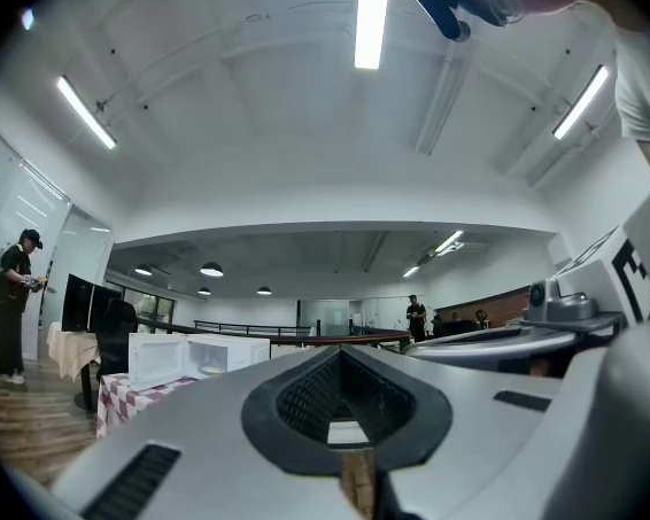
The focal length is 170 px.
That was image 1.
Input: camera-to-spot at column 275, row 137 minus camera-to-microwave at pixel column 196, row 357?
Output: 150 cm.
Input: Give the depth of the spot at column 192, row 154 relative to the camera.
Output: 241 cm.
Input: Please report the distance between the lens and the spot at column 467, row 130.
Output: 172 cm.
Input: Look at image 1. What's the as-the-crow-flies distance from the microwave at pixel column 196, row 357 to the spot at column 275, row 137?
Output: 292 cm.
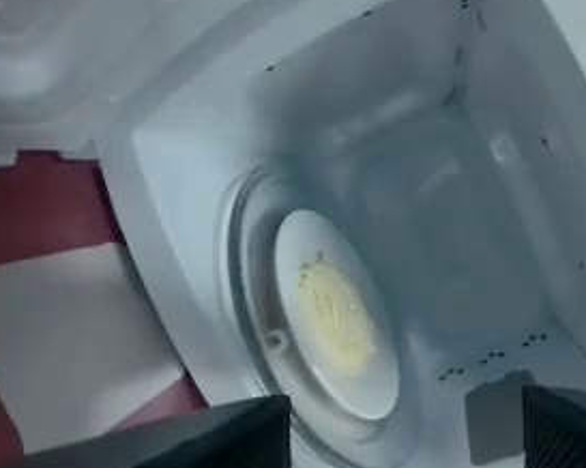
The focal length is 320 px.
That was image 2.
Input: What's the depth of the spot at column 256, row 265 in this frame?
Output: 19 cm.
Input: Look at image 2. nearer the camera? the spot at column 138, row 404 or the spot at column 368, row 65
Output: The spot at column 138, row 404.
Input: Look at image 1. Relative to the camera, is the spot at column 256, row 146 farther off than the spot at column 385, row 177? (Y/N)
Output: Y.
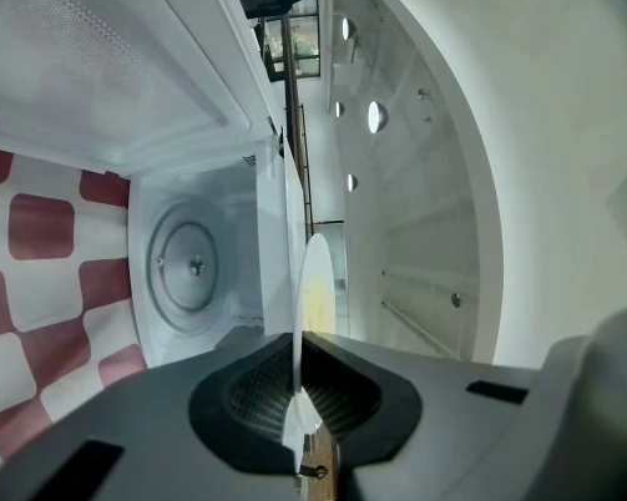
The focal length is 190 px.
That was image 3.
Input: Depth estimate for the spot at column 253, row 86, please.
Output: 10 cm.
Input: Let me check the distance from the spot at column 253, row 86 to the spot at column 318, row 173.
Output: 652 cm.
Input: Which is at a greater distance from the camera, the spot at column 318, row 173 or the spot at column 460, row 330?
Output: The spot at column 318, row 173.
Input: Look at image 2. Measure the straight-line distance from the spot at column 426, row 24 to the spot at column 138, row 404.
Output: 24 cm.
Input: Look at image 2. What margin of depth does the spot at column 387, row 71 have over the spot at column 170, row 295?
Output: 5 cm.
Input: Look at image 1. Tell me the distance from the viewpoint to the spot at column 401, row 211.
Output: 175 cm.
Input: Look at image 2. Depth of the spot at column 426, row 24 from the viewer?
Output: 15 cm.
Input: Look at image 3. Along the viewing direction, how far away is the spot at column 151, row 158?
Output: 16 cm.
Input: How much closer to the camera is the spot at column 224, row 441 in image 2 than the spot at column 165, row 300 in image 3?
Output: 16 cm.
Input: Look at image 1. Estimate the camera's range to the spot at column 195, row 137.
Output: 213 cm.
